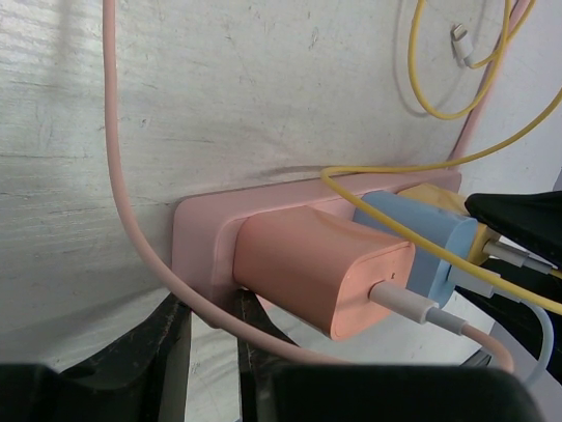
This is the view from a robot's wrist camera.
**Is the target, the yellow plug, left or right of where the fingers are?**
Right.

**how far is the blue charger away from the gripper tips**
~9.7 centimetres.

**Tool tip moves 3 centimetres along its heading. Still short of the yellow plug afterwards?**
Yes.

